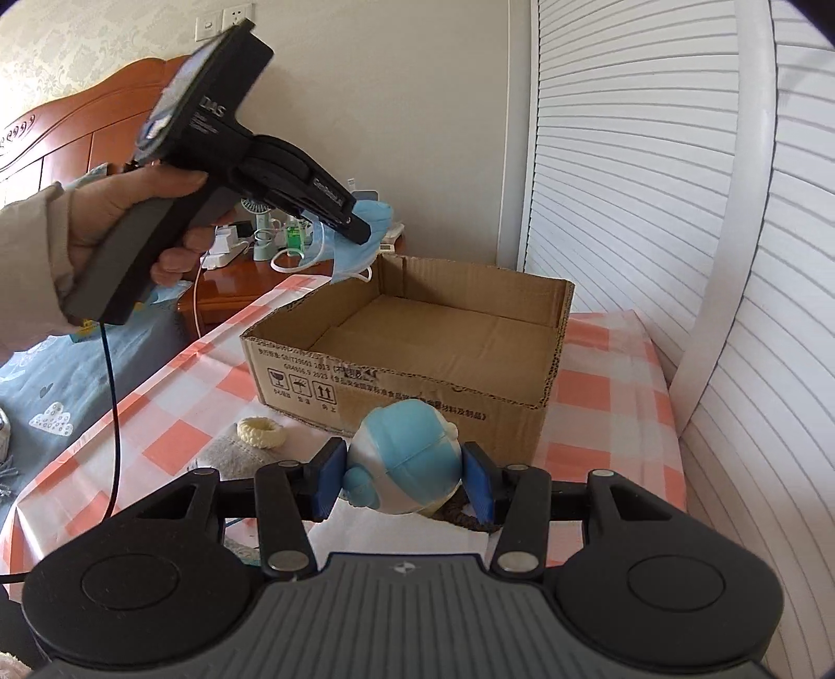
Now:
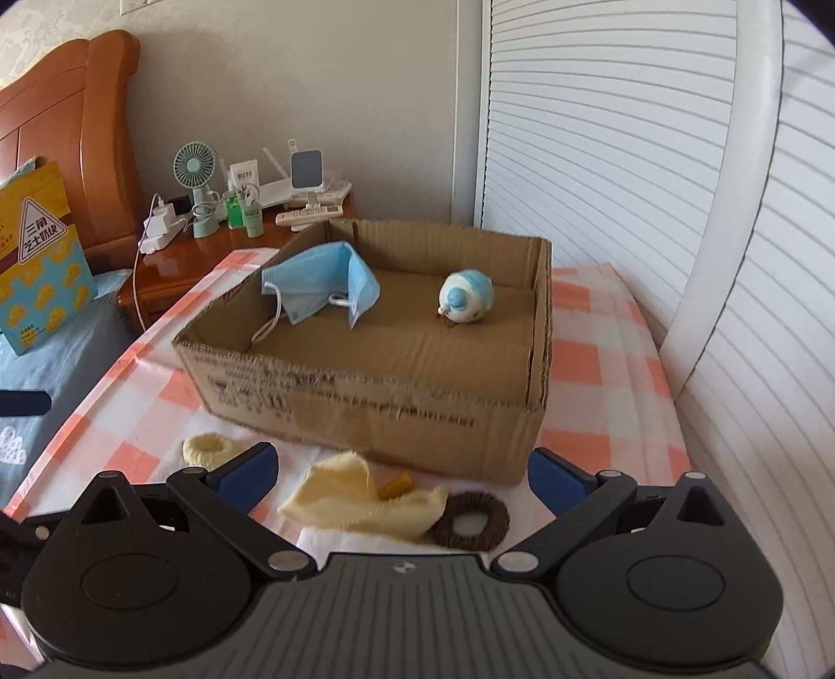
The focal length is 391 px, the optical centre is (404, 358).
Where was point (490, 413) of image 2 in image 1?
[498, 408]
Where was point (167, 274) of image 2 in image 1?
[224, 290]
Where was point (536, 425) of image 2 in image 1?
[536, 422]
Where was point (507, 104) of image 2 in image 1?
[550, 158]
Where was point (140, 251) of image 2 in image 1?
[201, 266]
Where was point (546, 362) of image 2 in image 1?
[551, 375]
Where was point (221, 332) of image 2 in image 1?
[282, 335]
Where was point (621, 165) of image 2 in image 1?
[646, 218]
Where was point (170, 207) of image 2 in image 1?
[233, 229]
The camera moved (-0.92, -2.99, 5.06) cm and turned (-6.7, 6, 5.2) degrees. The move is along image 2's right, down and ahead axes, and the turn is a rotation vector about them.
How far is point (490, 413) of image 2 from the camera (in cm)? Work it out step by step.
Same point in image 1: (498, 408)
Lens distortion: small
Without the rotation = (498, 408) rotated by (6.7, -6, -5.2) degrees = (457, 355)
Disparity in y = 355 − 413 = -58 px
Pixels from centre = 355 − 358 = -3 px
Depth = (focal length × move down − pixels from centre × move ahead) / disparity = (391 × (-2.99) − (-3) × 5.06) / (-58) = (-1169.09 − (-15.18)) / (-58) = -1153.91 / (-58) = 19.9 cm
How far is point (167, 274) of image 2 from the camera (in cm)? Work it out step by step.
Same point in image 1: (224, 290)
Lens distortion: too large to triangulate
Depth ≈ 63.1 cm
